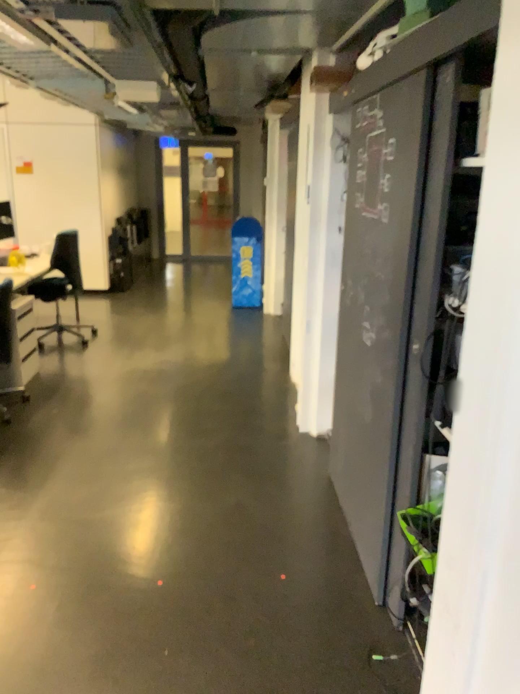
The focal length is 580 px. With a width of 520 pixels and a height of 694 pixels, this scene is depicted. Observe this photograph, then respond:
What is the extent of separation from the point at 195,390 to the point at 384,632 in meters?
2.50

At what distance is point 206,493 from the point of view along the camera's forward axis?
117 inches

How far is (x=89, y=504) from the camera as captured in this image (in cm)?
286

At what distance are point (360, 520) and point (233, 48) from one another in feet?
7.40

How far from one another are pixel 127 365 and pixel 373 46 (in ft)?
10.4

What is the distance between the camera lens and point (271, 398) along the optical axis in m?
4.25

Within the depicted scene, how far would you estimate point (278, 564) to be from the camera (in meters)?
2.45

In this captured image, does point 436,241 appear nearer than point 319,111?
Yes

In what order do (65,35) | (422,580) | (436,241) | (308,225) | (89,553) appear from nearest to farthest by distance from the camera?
(436,241) → (422,580) → (65,35) → (89,553) → (308,225)

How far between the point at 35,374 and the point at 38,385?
0.19 meters

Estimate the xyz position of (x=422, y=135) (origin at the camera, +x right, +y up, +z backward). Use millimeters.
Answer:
(496, 617, -1769)

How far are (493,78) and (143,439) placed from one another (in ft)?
9.43

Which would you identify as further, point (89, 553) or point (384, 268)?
point (89, 553)

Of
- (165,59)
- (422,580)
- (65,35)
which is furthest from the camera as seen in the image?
(165,59)

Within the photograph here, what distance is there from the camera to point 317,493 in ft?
9.83

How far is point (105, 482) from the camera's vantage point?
10.0ft

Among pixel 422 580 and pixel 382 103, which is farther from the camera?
pixel 382 103

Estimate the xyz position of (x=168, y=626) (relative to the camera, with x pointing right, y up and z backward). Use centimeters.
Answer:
(-33, -103, -211)

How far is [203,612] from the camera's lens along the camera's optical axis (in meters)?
2.17

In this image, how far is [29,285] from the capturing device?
458cm

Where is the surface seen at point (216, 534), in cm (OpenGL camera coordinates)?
(-19, -88, -264)

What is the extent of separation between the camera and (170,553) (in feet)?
8.22

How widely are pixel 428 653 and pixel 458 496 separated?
1.60ft
